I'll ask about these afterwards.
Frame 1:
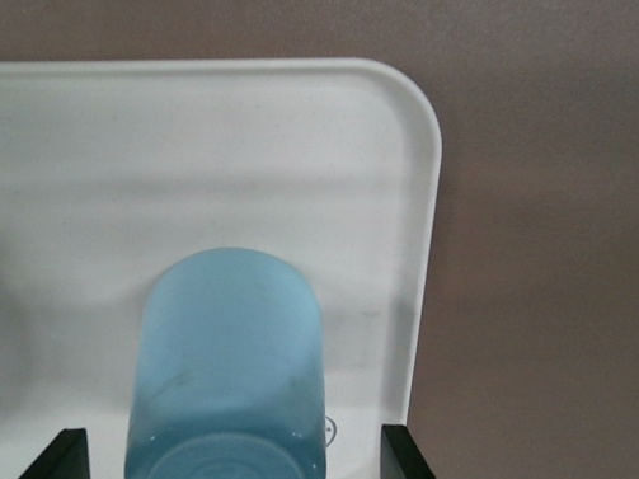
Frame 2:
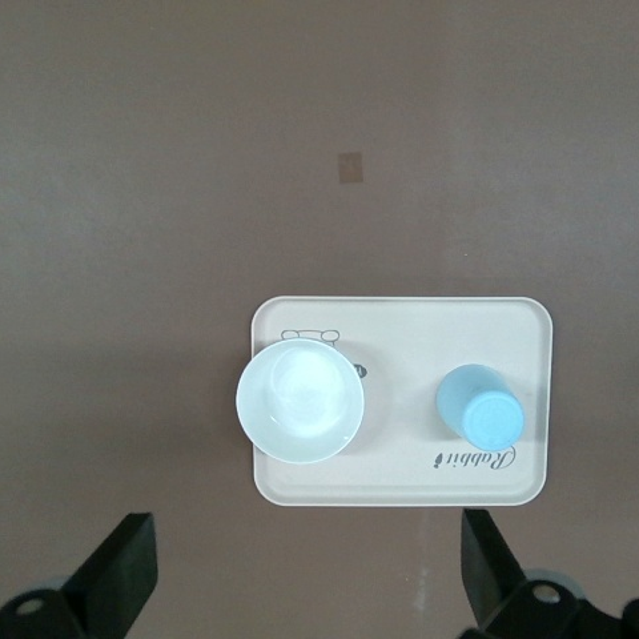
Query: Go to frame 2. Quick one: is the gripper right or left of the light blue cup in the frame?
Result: Left
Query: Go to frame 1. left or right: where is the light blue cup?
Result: Left
